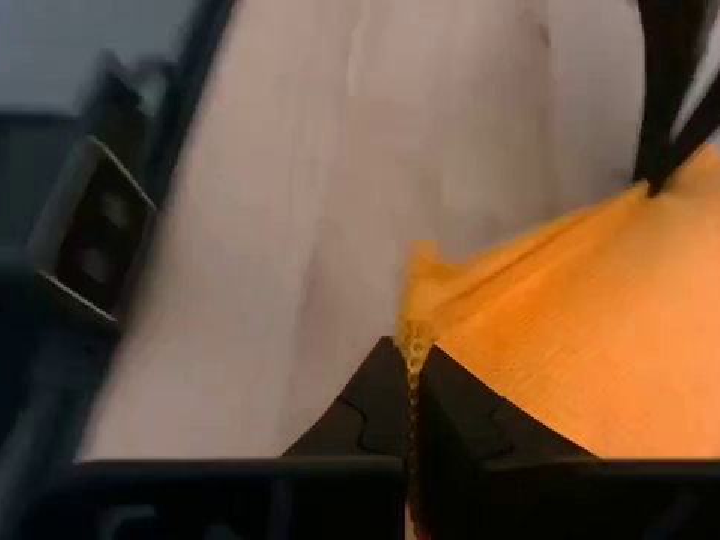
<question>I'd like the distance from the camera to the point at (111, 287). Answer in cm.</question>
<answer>About 15.0 centimeters</answer>
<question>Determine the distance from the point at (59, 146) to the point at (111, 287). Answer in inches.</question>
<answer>About 1.7 inches</answer>
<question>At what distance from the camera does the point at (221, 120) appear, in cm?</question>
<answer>About 20.4 centimeters</answer>
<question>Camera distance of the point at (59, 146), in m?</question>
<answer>About 0.134 meters</answer>
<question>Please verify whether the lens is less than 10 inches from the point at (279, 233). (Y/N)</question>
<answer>Y</answer>
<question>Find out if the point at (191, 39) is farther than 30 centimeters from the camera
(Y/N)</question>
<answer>N</answer>
